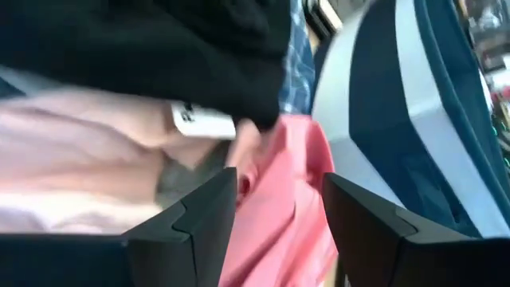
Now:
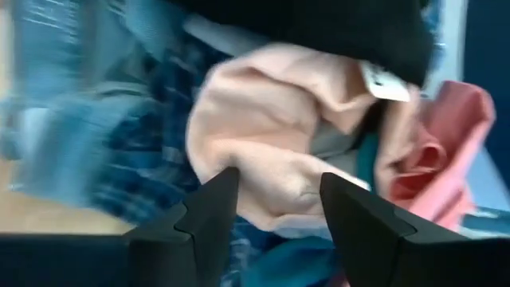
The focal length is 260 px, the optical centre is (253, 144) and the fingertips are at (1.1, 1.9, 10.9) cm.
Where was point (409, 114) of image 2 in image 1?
[246, 146]
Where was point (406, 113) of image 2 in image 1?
[241, 146]
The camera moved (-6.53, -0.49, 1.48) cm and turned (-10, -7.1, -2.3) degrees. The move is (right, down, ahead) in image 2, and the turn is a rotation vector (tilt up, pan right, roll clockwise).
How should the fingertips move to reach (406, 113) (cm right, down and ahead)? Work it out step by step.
In image 1: (241, 146)
Lens distortion: small
With the camera's turn undone = (241, 146) rotated by (10, 7.1, 2.3) degrees = (274, 100)
Shift in x = 274 − 406 = -132 px
Pixels from centre = 274 − 253 = 21 px
Depth = (focal length × move right − pixels from centre × move ahead) ÷ shift = (260 × (-6.53) − 21 × 1.48) ÷ (-132) = (-1697.8 − 31.08) ÷ (-132) = -1728.88 ÷ (-132) = 13.1 cm
Right of the camera = (x − centre x) × depth ÷ focal length = (406 − 253) × 13.1 ÷ 260 = 7.7 cm
Down from the camera = (y − centre y) × depth ÷ focal length = (113 − 144) × 13.1 ÷ 260 = -1.6 cm
From the fingertips = (right, down, depth) − fingertips = (7.7, -1.6, 13.1) − (1.1, 1.9, 10.9) = (6.6, -3.5, 2.2) cm
Would the fingertips close on that exact spot? no
